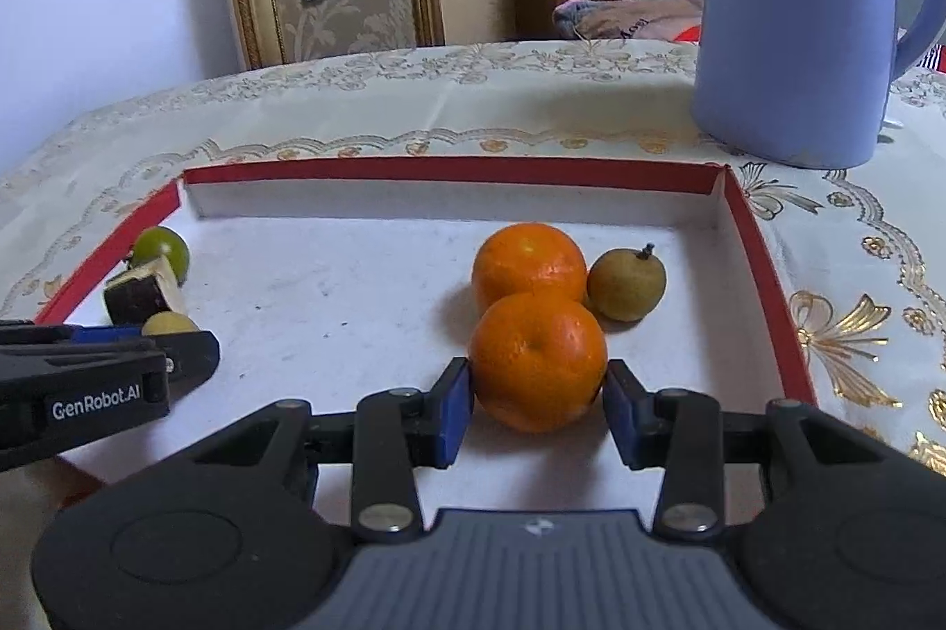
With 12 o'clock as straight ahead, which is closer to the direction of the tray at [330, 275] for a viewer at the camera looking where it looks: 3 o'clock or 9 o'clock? 9 o'clock
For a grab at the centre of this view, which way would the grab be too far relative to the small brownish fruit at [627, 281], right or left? Left
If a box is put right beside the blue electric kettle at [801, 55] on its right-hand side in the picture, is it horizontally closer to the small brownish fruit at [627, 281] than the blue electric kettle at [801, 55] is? No
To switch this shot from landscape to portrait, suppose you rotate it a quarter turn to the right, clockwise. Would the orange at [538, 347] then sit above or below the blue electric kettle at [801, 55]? Above
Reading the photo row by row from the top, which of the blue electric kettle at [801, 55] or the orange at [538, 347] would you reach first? The blue electric kettle
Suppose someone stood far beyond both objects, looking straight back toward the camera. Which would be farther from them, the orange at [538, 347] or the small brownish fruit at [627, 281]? The orange
